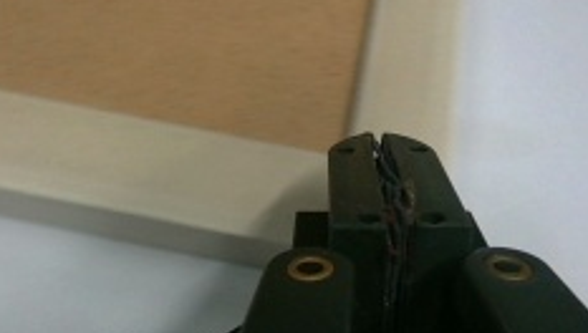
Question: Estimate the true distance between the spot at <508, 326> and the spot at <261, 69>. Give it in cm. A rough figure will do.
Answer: 11cm

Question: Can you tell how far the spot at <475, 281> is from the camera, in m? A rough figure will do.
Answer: 0.07m

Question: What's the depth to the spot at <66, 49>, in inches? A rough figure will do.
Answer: 6in

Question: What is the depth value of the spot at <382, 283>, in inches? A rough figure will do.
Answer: 3in

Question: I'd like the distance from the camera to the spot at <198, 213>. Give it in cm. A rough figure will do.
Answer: 11cm

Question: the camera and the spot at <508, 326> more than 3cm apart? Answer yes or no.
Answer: yes

